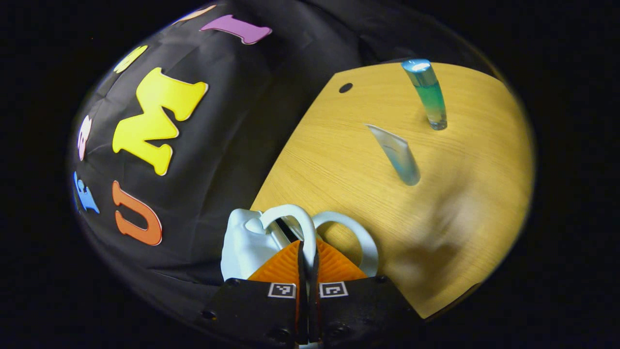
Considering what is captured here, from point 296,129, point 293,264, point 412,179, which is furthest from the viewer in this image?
point 296,129

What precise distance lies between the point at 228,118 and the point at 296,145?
0.238 metres

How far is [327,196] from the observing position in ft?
1.036

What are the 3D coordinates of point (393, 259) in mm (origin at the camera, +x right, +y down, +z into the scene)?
(125, 136, 172)

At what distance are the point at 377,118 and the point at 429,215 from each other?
0.805 ft

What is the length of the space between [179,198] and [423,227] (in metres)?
0.640

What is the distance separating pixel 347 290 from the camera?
6.1cm

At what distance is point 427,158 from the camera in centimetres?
19.2

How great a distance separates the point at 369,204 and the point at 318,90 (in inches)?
19.89

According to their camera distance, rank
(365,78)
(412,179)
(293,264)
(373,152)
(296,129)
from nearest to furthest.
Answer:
(293,264) → (412,179) → (373,152) → (365,78) → (296,129)

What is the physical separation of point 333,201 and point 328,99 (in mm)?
384

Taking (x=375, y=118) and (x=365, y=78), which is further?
(x=365, y=78)

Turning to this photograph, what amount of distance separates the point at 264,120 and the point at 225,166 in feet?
0.674

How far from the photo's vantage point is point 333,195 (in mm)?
305

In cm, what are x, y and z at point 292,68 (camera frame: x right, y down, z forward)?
(-5.6, -43.4, 41.2)

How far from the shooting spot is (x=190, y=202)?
414mm

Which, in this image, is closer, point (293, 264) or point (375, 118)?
point (293, 264)

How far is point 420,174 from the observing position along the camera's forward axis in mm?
195

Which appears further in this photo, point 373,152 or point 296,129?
point 296,129

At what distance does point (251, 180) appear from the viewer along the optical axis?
0.513m

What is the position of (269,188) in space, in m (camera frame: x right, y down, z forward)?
(-0.128, 0.040, 0.500)

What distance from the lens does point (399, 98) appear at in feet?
0.867

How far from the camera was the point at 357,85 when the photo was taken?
0.382 metres
